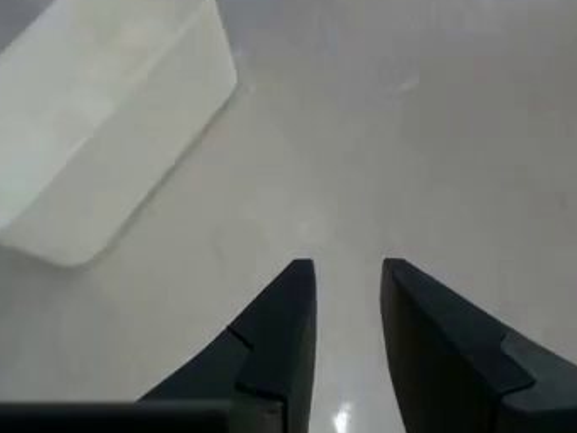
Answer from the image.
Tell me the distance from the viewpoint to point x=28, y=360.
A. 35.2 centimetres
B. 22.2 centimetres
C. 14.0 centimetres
A. 35.2 centimetres
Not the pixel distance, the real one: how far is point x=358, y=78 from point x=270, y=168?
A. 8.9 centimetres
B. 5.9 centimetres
A. 8.9 centimetres
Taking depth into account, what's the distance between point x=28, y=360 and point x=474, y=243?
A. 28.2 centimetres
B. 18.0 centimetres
A. 28.2 centimetres
